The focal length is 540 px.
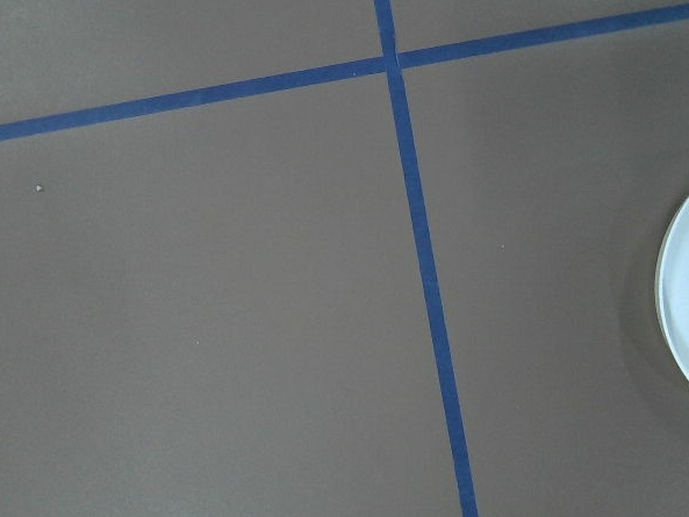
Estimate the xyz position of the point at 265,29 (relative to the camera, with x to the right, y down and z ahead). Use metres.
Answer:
(-0.054, -0.156, 0.370)

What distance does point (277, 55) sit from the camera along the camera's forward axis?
0.370m

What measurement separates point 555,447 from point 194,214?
0.973 ft

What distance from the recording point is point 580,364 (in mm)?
369

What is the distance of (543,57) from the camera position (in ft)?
1.200

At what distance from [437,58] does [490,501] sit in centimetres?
30.7

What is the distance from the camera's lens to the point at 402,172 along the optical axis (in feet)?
1.212

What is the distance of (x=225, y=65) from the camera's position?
37.1 centimetres

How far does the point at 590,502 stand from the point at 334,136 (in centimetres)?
30.9

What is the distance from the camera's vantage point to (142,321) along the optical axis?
0.375 meters

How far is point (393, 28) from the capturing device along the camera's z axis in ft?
1.210

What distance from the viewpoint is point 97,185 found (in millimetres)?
374

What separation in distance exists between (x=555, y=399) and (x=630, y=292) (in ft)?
0.292

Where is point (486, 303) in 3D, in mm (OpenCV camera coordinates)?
(97, 31, 369)

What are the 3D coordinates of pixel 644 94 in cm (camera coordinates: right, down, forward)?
(20.2, -11.1, 36.4)

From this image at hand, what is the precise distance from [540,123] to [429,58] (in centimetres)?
8.8

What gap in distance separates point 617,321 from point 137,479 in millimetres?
350

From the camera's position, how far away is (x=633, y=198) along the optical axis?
366 millimetres
